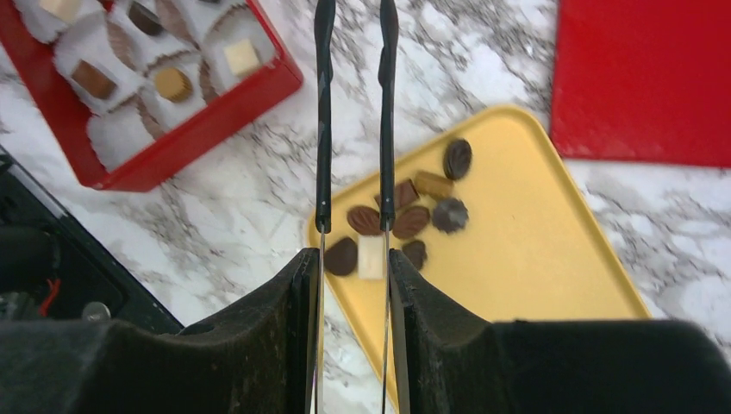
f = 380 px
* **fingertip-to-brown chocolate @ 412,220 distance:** 17 centimetres
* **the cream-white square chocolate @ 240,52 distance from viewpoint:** 33 centimetres
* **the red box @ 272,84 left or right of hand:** left
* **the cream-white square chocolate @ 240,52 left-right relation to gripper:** left
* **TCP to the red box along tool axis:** 19 centimetres
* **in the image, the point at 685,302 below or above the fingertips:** below
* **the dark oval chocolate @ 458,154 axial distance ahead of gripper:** 15 centimetres
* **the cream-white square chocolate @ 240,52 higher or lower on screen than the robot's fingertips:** higher
